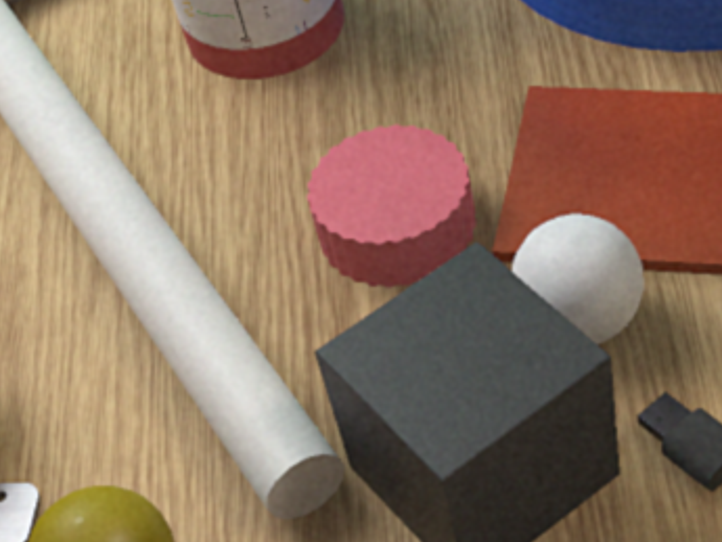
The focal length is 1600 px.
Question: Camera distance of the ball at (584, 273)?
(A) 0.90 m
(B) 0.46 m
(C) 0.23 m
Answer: (B) 0.46 m

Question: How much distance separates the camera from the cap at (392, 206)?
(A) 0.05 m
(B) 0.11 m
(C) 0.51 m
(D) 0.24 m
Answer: (C) 0.51 m

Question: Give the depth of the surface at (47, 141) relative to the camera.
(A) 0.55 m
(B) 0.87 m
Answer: (A) 0.55 m

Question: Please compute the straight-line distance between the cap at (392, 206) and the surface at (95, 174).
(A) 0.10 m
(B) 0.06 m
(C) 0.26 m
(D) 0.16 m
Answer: (A) 0.10 m

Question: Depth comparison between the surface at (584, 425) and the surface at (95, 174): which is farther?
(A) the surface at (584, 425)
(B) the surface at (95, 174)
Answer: (B) the surface at (95, 174)

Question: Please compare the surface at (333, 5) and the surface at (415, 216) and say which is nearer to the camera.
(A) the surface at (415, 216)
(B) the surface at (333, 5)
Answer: (A) the surface at (415, 216)

